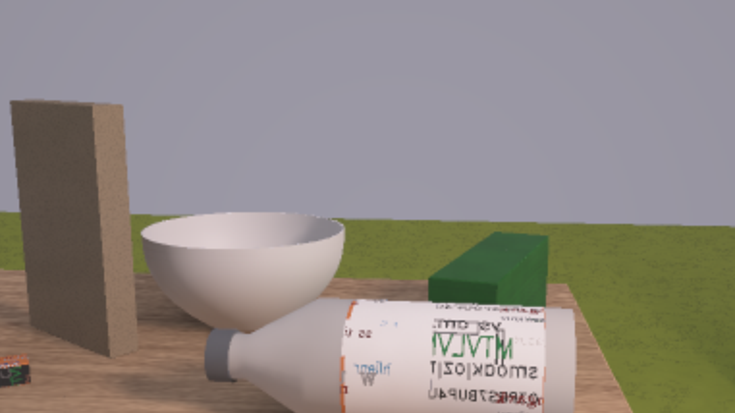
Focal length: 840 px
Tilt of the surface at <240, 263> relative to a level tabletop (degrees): 85
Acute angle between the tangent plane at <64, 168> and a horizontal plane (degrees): 90
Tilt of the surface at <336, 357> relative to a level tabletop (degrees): 67
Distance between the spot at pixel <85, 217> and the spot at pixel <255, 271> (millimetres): 118
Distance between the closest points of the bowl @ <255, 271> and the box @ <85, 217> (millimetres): 26
